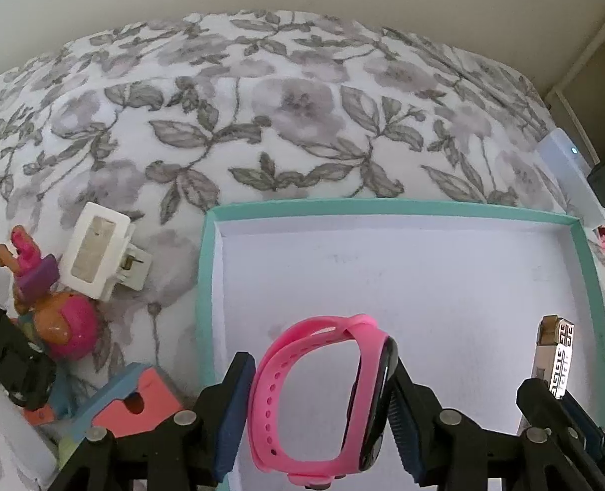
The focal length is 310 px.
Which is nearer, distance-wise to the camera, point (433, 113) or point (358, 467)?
point (358, 467)

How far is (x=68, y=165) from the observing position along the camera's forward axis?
7.62 inches

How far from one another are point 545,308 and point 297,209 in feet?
0.662

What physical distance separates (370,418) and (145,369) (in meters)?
0.113

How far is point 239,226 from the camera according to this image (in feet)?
0.552

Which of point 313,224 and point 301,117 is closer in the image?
point 313,224

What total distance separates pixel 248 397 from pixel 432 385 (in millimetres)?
114

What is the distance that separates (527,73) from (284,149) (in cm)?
47.2

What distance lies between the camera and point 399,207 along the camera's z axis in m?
0.170

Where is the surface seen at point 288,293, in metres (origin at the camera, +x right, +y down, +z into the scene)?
(-0.008, 0.026, 0.167)

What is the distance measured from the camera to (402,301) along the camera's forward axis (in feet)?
0.560

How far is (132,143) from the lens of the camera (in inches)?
8.00

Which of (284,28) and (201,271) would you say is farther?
(284,28)

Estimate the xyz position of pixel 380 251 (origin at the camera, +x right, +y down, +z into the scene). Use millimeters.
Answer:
(47, 3, 181)

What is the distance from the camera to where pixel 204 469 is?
0.187 ft

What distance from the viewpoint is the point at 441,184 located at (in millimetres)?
214

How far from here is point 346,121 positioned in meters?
0.225
